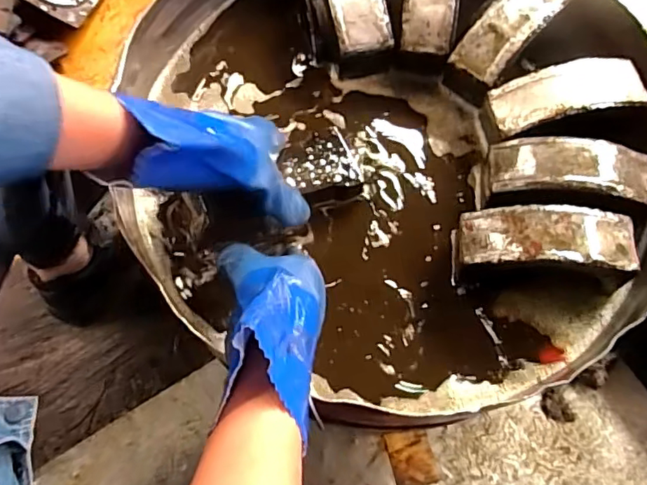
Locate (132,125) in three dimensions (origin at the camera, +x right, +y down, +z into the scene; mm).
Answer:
(-144, -89, 415)

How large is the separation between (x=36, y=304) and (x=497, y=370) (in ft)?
2.427

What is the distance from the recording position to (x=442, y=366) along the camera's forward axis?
0.540 metres

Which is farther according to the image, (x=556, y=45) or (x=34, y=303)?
(x=34, y=303)

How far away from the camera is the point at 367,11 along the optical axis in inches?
23.87

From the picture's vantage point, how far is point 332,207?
1.936 feet

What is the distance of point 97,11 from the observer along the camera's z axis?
117.0 centimetres

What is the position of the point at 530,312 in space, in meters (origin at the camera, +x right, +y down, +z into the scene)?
(0.215, 0.073, 0.558)

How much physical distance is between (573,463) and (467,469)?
0.161 m

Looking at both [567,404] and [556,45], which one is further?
[567,404]

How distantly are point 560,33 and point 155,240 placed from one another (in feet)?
1.724

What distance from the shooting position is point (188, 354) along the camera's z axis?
2.792ft

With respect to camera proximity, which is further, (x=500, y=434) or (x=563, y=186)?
(x=500, y=434)

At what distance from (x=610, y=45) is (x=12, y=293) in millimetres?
935

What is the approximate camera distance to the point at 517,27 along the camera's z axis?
59.2 centimetres

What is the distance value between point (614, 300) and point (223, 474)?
1.429ft

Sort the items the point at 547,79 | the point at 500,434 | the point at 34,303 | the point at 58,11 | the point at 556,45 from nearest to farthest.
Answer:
1. the point at 547,79
2. the point at 556,45
3. the point at 500,434
4. the point at 34,303
5. the point at 58,11

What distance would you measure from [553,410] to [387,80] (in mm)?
541

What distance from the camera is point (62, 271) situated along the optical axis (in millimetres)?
795

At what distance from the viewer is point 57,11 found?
112.5 centimetres

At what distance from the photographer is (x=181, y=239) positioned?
23.03 inches

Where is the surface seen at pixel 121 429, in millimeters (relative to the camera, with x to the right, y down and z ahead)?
(-301, 278, 816)

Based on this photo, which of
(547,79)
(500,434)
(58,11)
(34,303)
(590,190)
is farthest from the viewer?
(58,11)
